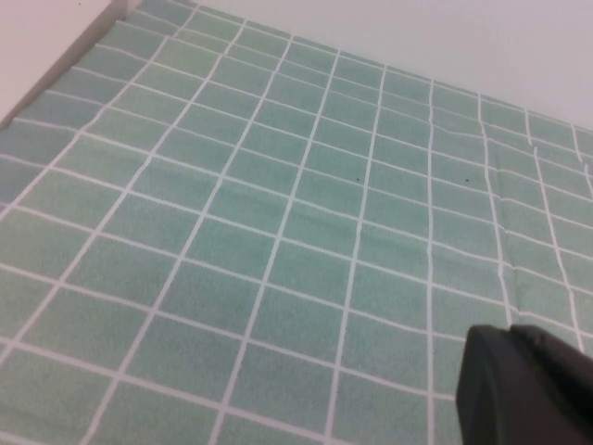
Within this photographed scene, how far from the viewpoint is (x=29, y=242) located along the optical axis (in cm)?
32.1

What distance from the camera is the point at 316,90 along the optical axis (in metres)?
0.524

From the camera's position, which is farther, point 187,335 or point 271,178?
point 271,178

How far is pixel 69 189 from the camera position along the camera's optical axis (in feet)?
1.181

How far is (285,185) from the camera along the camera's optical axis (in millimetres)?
406

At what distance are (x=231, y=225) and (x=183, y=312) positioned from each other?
0.078 meters

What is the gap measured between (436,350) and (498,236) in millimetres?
133

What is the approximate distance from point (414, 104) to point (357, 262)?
0.242 metres

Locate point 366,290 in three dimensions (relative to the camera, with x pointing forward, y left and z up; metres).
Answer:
(0.343, -0.046, -0.037)

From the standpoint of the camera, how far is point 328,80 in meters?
0.545

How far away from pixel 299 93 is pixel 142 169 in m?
0.187

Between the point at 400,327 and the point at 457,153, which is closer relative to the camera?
the point at 400,327

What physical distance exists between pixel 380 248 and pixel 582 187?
230 millimetres

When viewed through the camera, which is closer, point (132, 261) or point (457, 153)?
point (132, 261)

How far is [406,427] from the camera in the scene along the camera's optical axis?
0.917 ft

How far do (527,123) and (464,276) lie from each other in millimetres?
266

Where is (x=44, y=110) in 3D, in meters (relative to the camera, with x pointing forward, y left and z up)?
(0.423, 0.183, 0.089)

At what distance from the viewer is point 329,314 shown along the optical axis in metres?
0.322

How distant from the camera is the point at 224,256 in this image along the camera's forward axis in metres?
0.341

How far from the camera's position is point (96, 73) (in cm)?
47.7

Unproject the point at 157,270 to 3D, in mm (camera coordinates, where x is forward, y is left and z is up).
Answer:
(321, 76, -23)
